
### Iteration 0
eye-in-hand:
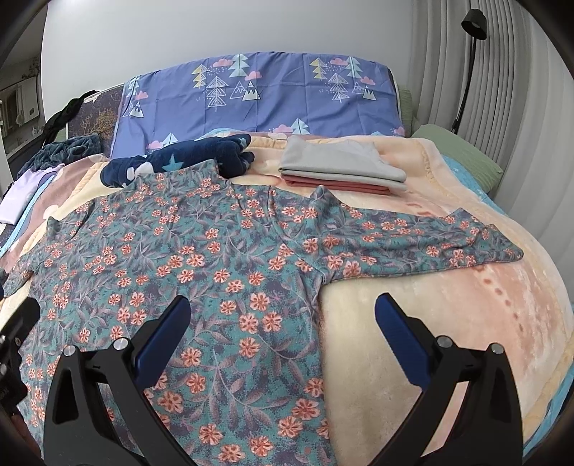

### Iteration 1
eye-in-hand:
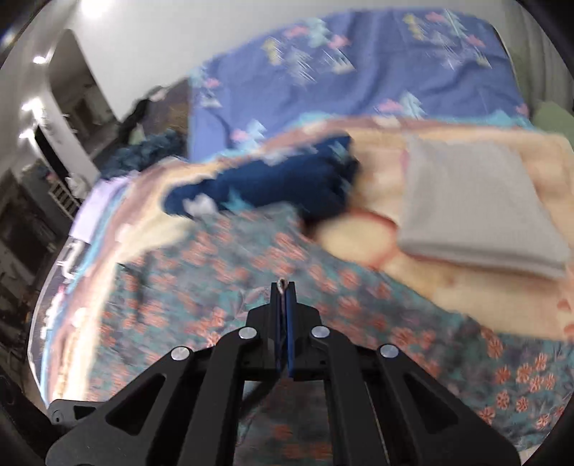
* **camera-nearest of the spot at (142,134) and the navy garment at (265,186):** the navy garment at (265,186)
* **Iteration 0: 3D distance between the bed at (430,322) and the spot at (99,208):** 21.4in
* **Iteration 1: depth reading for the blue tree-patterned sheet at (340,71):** 25.0in
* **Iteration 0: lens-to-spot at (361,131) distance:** 37.4in
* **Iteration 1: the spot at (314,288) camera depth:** 8.4in
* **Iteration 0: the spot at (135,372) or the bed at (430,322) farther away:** the bed at (430,322)
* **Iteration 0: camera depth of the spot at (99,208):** 12.2in
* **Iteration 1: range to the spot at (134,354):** 8.6in
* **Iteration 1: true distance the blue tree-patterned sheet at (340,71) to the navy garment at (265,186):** 27.2in
